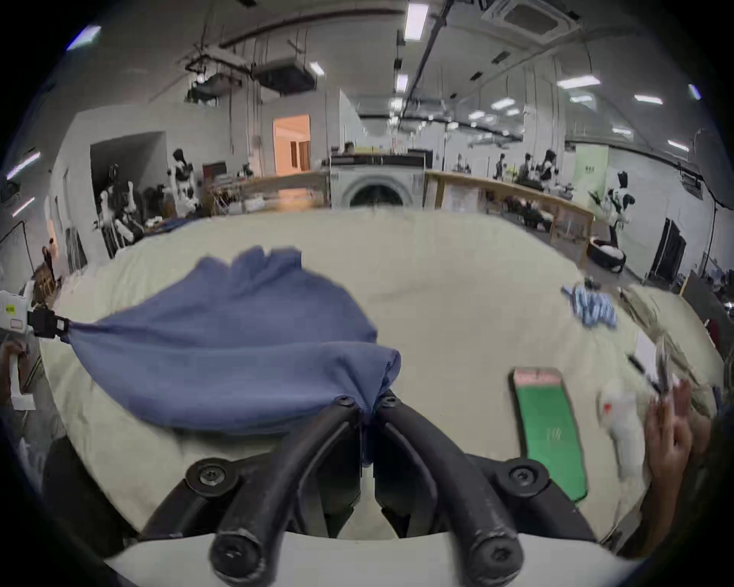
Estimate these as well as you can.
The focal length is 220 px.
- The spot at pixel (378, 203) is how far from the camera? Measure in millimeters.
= 1332
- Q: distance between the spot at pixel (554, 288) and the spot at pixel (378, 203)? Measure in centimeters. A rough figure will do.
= 118
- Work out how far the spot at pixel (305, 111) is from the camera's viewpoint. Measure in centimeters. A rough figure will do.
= 444
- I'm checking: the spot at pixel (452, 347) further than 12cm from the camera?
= Yep.
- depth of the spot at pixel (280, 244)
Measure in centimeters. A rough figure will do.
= 52
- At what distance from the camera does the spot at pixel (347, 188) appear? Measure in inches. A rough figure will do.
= 50
